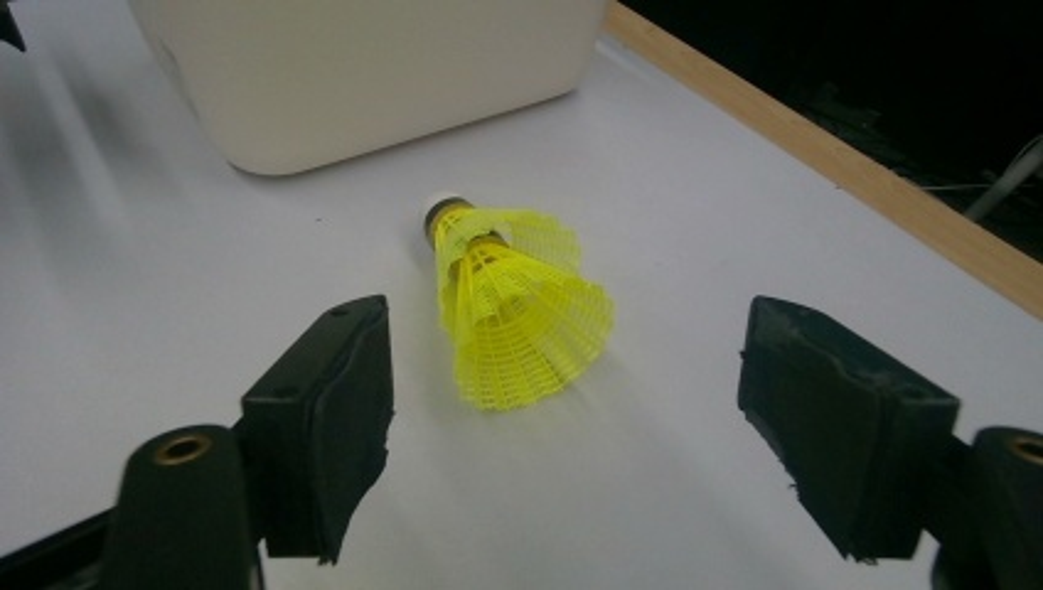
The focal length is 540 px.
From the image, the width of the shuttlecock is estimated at 0.059 m.
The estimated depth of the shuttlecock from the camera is 0.228 m.
